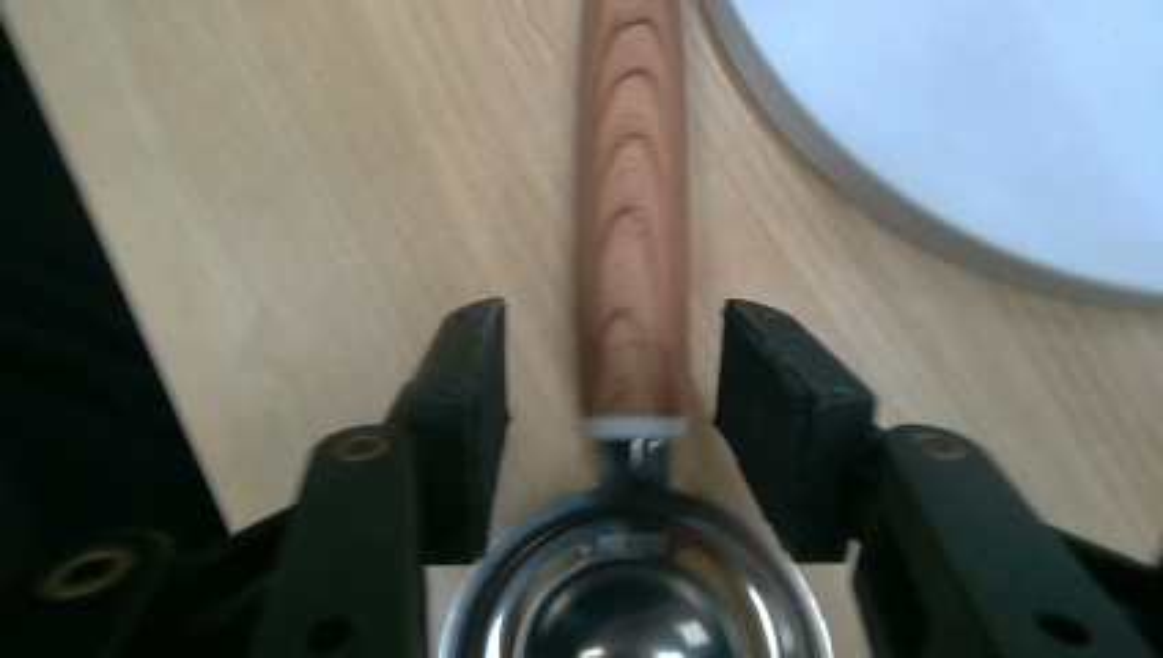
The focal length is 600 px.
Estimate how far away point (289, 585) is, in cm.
5.0
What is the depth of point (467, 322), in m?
0.095
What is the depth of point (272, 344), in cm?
13.8
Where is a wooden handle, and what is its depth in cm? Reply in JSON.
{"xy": [632, 168], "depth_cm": 12.1}
